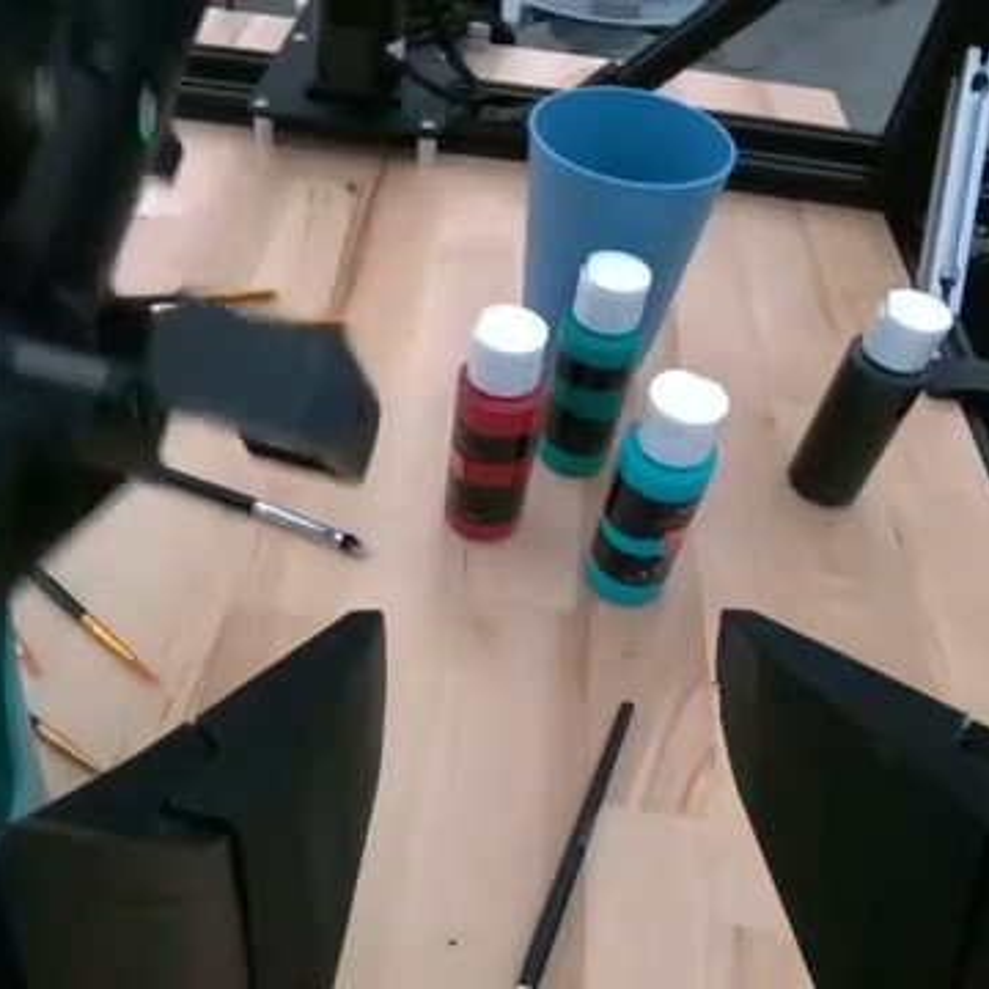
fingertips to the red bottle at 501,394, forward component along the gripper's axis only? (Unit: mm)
About 216 mm.

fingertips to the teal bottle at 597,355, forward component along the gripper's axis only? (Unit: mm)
About 259 mm.

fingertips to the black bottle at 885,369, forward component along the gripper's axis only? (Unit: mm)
About 255 mm.

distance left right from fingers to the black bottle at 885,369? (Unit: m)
0.153 m right.

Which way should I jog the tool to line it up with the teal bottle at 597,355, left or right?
Right.

